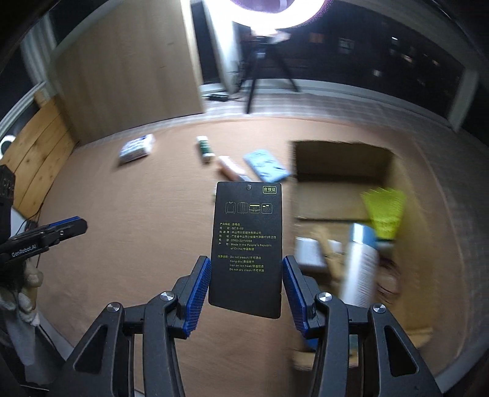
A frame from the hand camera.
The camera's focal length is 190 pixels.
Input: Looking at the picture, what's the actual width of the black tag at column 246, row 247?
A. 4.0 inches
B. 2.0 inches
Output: B.
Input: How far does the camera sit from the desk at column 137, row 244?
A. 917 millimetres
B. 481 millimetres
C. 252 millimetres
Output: C.
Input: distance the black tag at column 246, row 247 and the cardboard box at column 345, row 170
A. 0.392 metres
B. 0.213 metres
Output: B.
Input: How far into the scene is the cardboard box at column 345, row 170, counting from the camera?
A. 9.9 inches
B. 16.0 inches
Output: A.
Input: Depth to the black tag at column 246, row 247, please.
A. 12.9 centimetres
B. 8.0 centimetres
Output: A.
